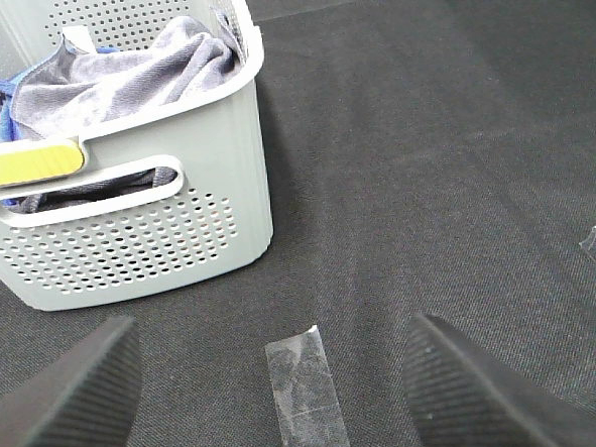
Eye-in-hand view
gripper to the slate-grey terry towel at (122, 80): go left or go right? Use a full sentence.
The side of the gripper that the slate-grey terry towel at (122, 80) is on is the left.
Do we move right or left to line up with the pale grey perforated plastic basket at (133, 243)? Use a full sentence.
The lateral correction needed for the pale grey perforated plastic basket at (133, 243) is to the left.
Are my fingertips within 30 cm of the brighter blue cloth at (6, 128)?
no
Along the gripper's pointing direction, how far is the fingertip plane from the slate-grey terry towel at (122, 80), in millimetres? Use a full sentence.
Measured along the approach axis, the fingertips are short of the slate-grey terry towel at (122, 80) by 356 mm.
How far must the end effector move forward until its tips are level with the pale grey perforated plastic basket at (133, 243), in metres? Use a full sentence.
The remaining forward travel before the fingers are even with the pale grey perforated plastic basket at (133, 243) is 0.232 m.
